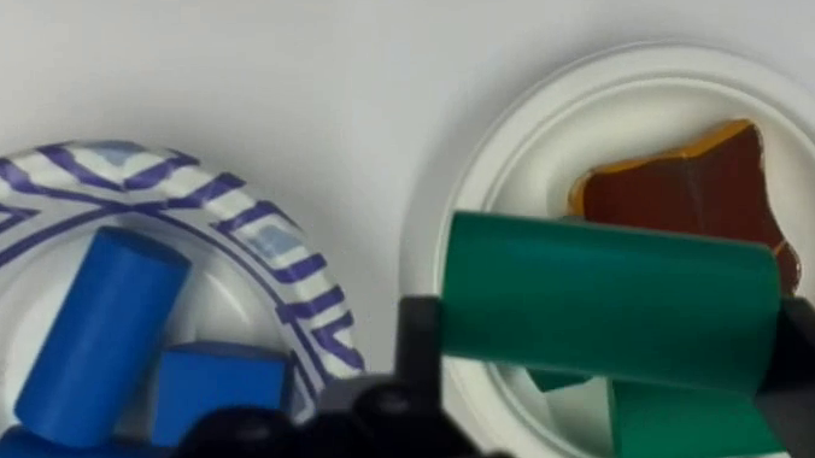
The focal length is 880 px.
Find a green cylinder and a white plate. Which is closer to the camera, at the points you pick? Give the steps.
Green cylinder: at (640, 306), depth ≈ 16.6 cm
White plate: at (646, 95), depth ≈ 28.7 cm
Depths: 16.6 < 28.7
Closer to the camera: green cylinder
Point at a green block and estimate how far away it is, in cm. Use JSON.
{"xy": [678, 423], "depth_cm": 26.4}
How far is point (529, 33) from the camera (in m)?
0.289
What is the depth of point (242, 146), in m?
0.284
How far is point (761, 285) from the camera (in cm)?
16.4
